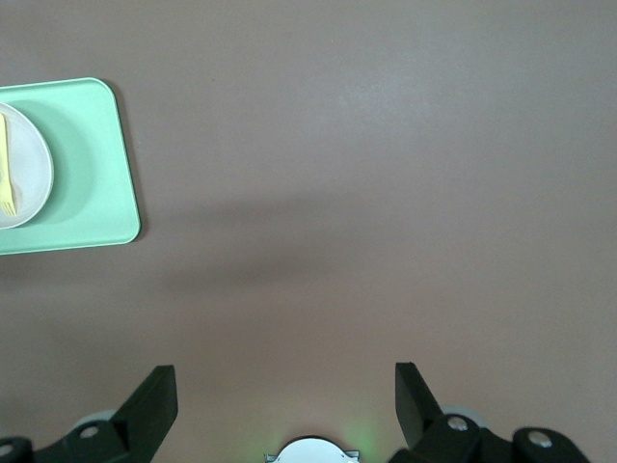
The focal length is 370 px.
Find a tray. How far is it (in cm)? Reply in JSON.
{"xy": [89, 211], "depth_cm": 62.7}
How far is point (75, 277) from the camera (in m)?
0.66
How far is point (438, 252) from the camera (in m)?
0.62
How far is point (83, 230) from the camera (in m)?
0.64
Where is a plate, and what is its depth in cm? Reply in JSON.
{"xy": [31, 166], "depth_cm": 61.0}
